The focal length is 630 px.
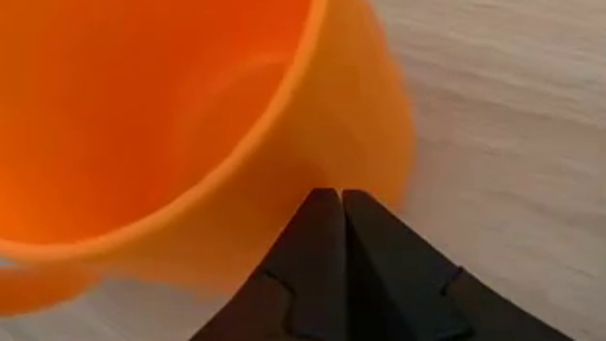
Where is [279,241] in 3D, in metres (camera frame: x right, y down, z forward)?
(-0.003, 0.009, 0.086)

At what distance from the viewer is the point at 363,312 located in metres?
0.09

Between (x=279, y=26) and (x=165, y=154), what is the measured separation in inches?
1.91

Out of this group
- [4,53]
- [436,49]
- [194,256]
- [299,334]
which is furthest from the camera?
[436,49]

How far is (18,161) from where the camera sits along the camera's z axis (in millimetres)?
135

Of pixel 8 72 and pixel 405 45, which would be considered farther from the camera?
pixel 405 45

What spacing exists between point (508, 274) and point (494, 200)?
18 mm

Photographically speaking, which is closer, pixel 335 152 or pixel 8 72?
pixel 335 152

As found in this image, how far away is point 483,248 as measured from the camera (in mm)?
162

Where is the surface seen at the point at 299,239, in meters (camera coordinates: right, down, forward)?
(-0.001, 0.009, 0.086)

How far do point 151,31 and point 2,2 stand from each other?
3.8cm

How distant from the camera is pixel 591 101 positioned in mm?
162

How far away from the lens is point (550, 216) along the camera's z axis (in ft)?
0.52

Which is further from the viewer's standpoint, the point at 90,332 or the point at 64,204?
the point at 90,332

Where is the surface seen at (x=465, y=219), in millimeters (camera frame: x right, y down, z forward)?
(42, 12, 165)

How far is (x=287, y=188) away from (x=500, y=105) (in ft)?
0.28

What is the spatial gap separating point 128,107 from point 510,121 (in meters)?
0.10

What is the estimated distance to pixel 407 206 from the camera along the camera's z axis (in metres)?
0.17

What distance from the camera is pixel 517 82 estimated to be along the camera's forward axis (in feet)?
0.56

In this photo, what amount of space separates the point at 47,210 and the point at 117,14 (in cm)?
4.9

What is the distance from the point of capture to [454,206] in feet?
0.55

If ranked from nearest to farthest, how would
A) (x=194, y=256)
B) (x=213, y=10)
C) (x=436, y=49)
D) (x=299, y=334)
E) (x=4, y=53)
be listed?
(x=299, y=334), (x=194, y=256), (x=4, y=53), (x=213, y=10), (x=436, y=49)

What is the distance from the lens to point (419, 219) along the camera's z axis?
0.17 m
